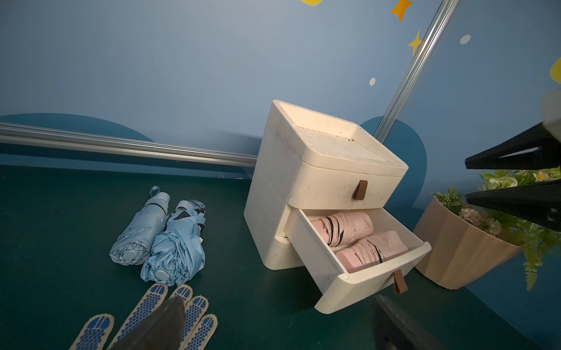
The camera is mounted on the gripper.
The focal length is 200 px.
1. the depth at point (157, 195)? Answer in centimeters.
~40.6 cm.
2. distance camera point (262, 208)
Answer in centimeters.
~41.1 cm.
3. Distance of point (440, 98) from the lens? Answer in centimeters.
~65.6 cm.
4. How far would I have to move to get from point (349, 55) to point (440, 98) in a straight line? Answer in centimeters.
~34.0 cm.
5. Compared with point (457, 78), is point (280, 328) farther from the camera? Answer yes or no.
No.
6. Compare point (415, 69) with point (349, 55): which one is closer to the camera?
Point (349, 55).
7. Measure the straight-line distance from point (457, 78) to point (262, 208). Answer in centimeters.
~73.0 cm.
